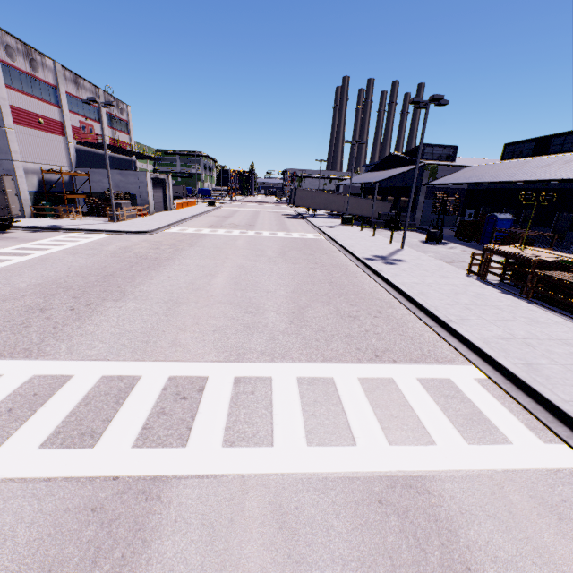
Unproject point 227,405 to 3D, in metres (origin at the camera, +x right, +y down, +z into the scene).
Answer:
(-1.13, 2.29, 5.54)

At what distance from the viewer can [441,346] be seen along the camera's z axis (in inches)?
322

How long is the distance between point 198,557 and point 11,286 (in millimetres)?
12368

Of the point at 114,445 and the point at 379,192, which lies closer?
the point at 114,445

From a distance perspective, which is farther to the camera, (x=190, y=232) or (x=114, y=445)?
(x=190, y=232)

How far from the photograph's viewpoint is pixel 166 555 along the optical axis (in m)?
3.24

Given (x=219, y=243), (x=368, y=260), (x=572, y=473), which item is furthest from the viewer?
(x=219, y=243)

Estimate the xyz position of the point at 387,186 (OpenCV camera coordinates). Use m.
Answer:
(16.67, -16.52, 47.41)

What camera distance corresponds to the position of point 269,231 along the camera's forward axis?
94.8 ft

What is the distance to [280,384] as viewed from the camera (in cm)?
621

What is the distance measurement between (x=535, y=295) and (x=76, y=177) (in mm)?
42231

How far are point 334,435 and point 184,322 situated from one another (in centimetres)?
564

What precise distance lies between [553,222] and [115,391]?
34.9 metres

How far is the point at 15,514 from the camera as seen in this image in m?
3.55

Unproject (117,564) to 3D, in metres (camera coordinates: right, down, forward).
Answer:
(-1.85, 3.05, 3.14)

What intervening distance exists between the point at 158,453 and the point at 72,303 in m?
7.67

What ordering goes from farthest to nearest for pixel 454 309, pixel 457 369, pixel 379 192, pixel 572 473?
pixel 379 192, pixel 454 309, pixel 457 369, pixel 572 473

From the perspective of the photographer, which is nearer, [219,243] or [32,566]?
[32,566]

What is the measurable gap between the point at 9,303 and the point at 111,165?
38.6 m

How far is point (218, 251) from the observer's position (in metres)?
18.7

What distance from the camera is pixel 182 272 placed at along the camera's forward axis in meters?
13.7

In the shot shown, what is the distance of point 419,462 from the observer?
4562 mm

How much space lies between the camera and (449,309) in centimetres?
1029
